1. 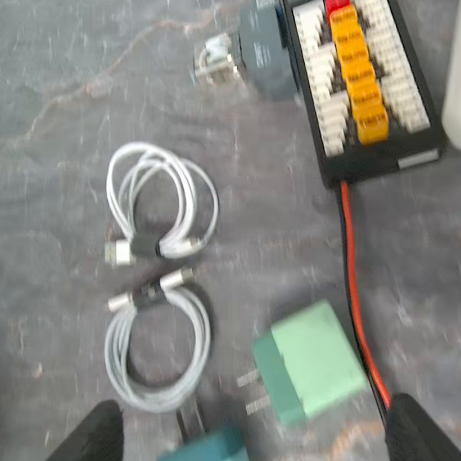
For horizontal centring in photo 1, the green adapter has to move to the left.
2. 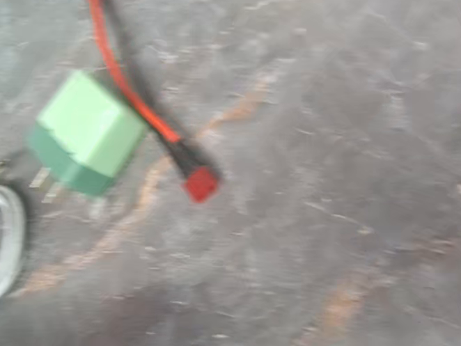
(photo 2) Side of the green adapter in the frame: left.
